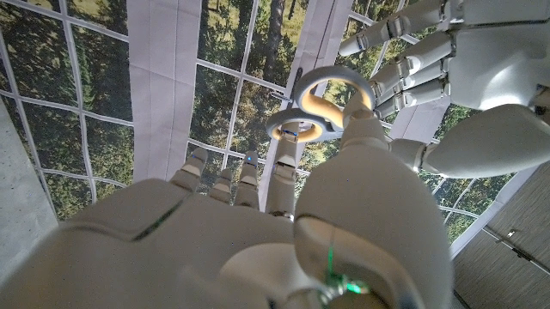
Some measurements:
Of pixel [86, 90] and pixel [479, 287], the more distant from the viewpoint is pixel [479, 287].
The Euclidean distance from pixel [198, 83] to pixel [479, 287] measures 232.7 centimetres.
The camera is separated from pixel [429, 181] by 66.4 centimetres.
In this image, the depth of pixel [306, 160] is roughly 58.5 centimetres.
